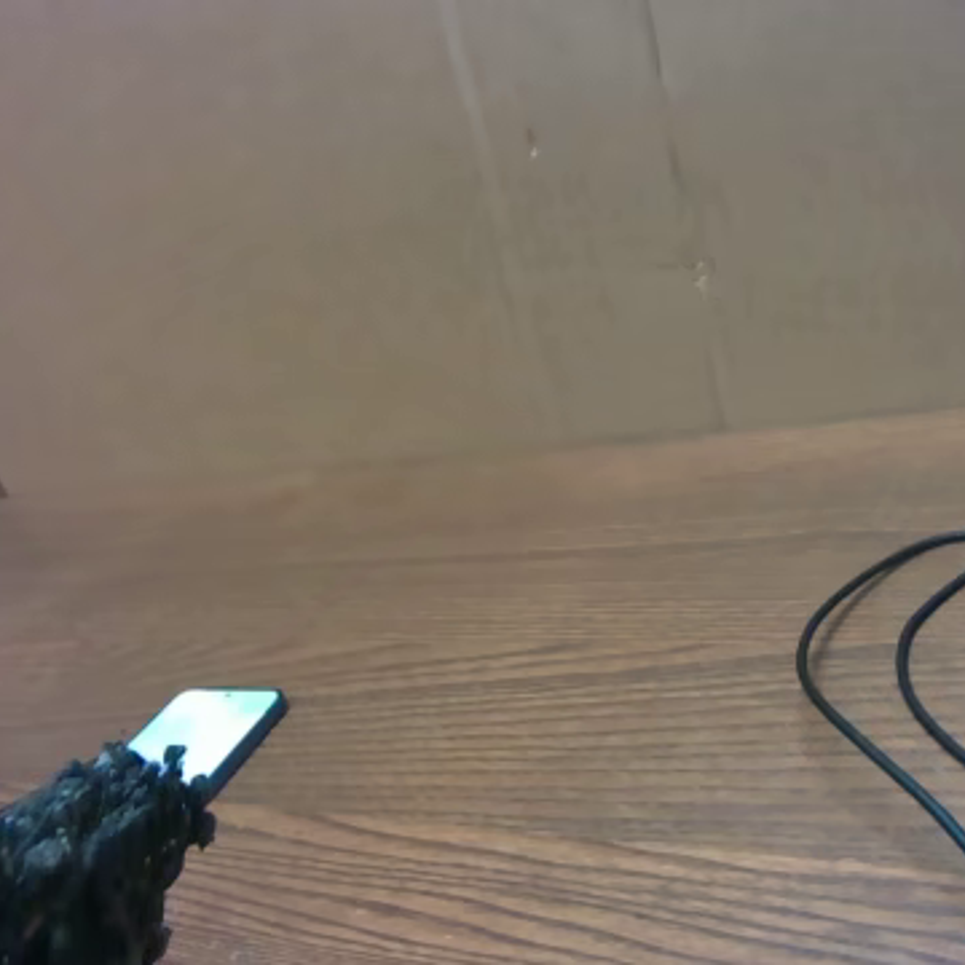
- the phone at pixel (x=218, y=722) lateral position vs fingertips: 203 mm to the left
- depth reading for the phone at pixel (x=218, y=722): 448 mm
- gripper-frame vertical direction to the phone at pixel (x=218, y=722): down
